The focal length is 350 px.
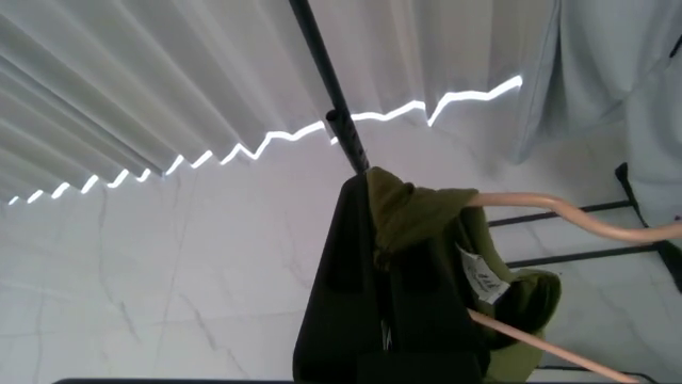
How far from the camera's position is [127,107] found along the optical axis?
4.324 feet

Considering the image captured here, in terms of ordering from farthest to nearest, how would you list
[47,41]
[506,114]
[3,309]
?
[3,309] → [506,114] → [47,41]

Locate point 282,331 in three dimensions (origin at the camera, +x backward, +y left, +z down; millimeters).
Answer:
(-1158, 189, 462)

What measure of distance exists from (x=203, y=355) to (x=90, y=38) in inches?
43.15

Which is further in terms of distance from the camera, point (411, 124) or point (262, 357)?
point (411, 124)

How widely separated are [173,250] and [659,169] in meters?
1.558

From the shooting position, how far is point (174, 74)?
119.9 cm

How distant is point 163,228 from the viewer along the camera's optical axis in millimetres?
1517

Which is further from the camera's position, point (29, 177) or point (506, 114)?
point (29, 177)

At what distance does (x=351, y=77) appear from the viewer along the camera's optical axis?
1.308 metres

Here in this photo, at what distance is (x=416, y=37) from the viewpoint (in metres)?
1.130

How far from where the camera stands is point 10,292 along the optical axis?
1590mm

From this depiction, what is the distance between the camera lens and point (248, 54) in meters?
1.169

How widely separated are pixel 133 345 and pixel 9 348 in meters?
0.651

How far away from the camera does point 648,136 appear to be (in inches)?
23.22

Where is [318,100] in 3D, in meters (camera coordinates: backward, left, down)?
(-1.340, 0.081, -0.365)

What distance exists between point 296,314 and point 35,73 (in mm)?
1213

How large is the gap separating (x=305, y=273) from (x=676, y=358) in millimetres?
1047

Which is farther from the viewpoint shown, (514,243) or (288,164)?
(288,164)

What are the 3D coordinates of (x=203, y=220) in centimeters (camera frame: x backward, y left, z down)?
(-147.8, 58.6, 11.2)

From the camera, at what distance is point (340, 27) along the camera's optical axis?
111.8cm

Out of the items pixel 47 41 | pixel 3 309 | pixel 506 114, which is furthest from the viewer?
pixel 3 309

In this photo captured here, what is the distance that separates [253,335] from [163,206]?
2.576ft
